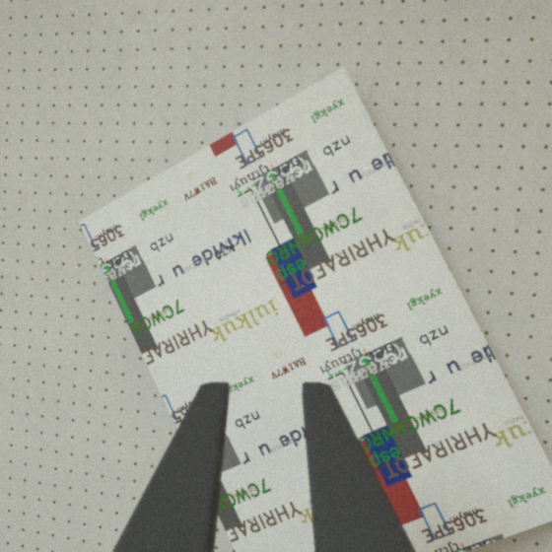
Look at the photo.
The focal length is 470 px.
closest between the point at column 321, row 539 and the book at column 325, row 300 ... the point at column 321, row 539
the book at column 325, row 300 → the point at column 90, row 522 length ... 17.6 centimetres
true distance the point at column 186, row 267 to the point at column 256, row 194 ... 4.6 centimetres
